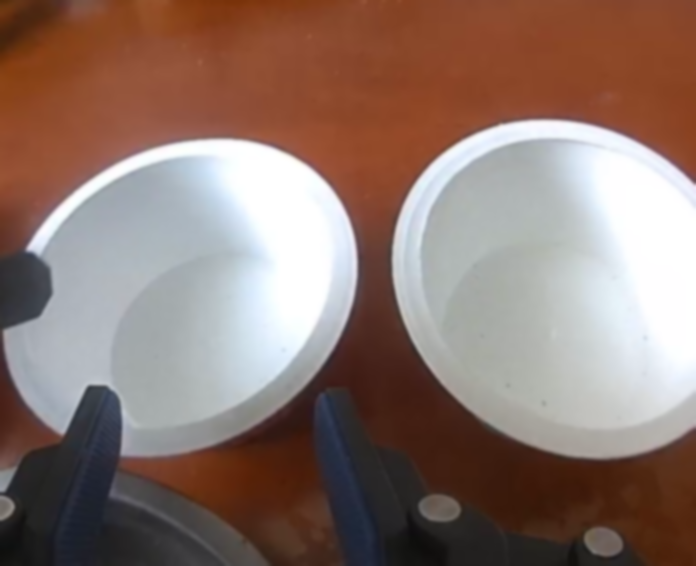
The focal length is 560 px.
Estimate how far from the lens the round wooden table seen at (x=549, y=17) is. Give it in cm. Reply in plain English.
29.5 cm from the camera.
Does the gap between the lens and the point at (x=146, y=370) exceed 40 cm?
no
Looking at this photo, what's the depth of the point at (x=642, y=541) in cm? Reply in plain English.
About 15.0 cm from the camera.
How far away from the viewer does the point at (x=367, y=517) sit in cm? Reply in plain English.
8.3 cm from the camera.
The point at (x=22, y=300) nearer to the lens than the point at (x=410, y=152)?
yes
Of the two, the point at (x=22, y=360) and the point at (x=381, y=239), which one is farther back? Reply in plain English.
I'd go with the point at (x=381, y=239).
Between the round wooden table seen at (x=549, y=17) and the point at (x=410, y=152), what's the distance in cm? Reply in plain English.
roughly 14.8 cm
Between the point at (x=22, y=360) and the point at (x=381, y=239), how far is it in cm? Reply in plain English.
That's roughly 13.8 cm.
